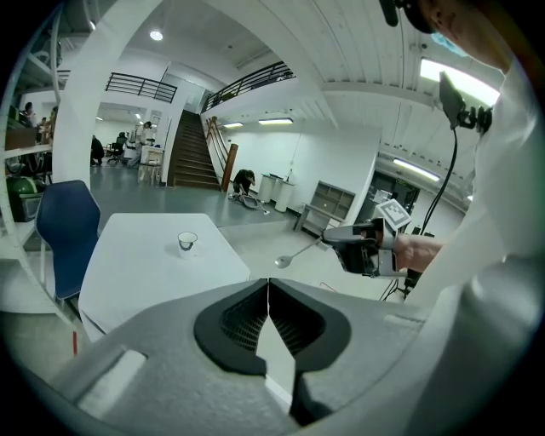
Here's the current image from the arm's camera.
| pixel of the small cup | (187, 242) |
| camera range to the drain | no drain in view |
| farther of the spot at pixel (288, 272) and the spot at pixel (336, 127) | the spot at pixel (336, 127) |
